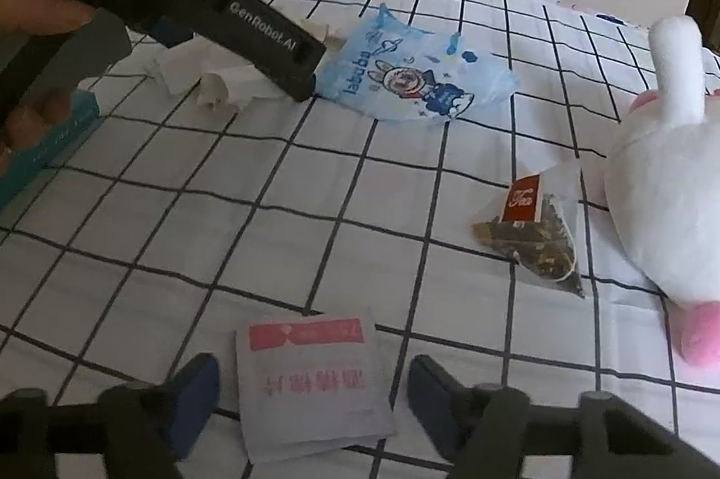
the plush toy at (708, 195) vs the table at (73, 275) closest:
plush toy
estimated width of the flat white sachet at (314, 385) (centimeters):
5.2
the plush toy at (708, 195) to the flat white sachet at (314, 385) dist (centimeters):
15.8
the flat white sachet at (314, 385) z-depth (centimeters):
15.6
